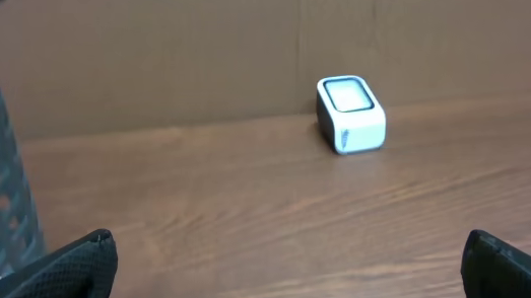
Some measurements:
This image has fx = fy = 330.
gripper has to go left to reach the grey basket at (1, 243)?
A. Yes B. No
A
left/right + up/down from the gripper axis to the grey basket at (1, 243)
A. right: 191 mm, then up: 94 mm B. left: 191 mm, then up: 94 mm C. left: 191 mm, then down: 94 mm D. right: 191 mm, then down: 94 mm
C
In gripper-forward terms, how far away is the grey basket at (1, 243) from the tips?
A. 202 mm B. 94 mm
B
